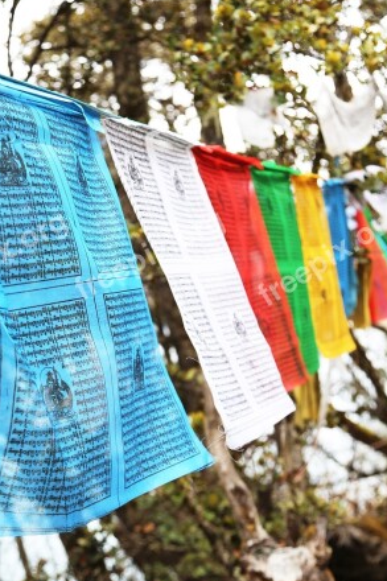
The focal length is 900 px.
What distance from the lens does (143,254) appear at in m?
4.21

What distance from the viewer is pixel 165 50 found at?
5423mm

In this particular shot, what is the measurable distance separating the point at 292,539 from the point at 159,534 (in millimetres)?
907

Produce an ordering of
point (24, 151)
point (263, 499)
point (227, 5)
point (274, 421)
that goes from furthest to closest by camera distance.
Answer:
point (263, 499)
point (227, 5)
point (274, 421)
point (24, 151)

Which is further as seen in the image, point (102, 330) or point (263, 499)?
point (263, 499)

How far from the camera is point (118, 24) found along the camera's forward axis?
5.11m

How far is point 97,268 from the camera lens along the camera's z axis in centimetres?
218

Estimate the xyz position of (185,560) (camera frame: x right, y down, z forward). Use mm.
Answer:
(-47, 1612, 5359)

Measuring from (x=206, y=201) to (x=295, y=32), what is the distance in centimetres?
160

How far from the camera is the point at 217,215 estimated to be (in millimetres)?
2996

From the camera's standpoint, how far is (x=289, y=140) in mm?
4720

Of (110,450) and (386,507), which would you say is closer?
(110,450)

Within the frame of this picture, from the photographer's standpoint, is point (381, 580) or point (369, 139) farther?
point (381, 580)

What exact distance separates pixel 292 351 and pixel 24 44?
2.49 meters

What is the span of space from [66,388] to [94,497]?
10.0 inches

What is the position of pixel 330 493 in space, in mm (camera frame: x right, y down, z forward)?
(1095, 1616, 7177)

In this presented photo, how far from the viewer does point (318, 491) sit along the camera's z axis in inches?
269

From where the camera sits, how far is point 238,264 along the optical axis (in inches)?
123

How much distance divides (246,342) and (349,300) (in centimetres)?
203

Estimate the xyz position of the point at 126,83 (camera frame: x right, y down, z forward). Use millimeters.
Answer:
(-398, -1220, 5324)

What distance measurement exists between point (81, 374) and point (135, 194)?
0.63 meters

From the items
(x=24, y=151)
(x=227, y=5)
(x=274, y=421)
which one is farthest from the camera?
(x=227, y=5)

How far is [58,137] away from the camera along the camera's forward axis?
217 cm
